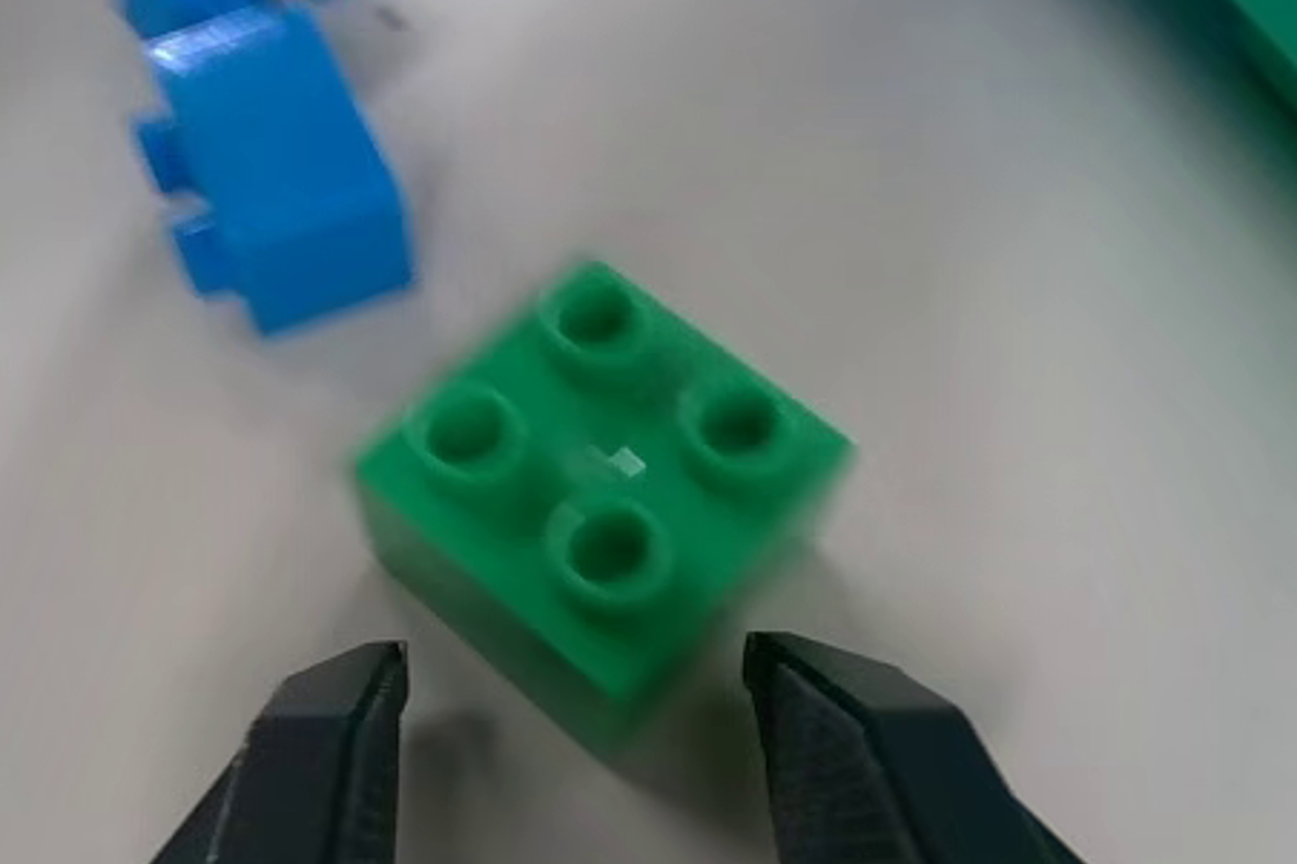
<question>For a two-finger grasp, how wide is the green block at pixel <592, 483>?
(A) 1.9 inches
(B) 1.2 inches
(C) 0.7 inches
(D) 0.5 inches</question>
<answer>B</answer>
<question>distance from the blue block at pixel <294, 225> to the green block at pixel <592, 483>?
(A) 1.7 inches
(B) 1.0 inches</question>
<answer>A</answer>
